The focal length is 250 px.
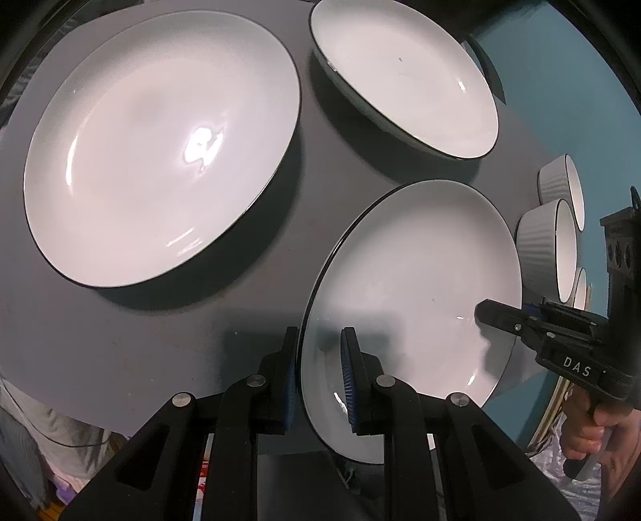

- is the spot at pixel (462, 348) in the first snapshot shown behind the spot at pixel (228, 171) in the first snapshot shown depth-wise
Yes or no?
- yes
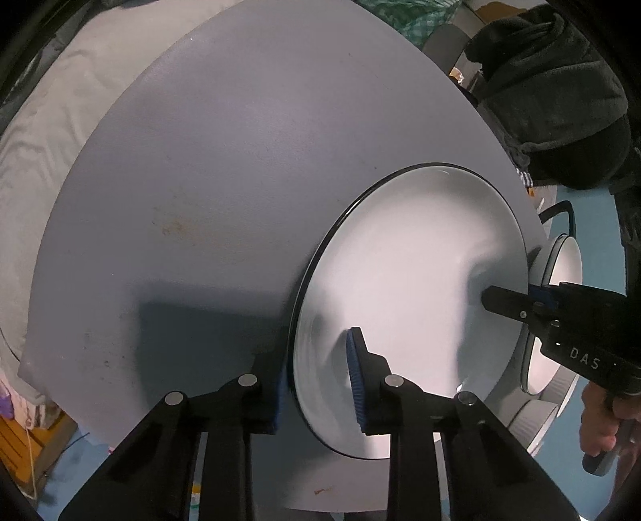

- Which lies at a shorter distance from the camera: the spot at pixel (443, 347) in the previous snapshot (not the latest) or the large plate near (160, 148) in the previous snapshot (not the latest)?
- The nearer one is the large plate near (160, 148) in the previous snapshot (not the latest).
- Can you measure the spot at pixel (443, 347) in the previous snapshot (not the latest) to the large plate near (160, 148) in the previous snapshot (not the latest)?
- Estimated: 20.8 centimeters.
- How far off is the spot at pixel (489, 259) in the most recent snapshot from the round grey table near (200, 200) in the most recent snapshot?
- 18.1 centimeters or so.
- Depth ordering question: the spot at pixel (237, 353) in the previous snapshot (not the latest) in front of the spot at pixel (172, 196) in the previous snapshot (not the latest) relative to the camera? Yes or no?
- no
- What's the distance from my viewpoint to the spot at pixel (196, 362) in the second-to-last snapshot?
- Approximately 12.1 centimeters.
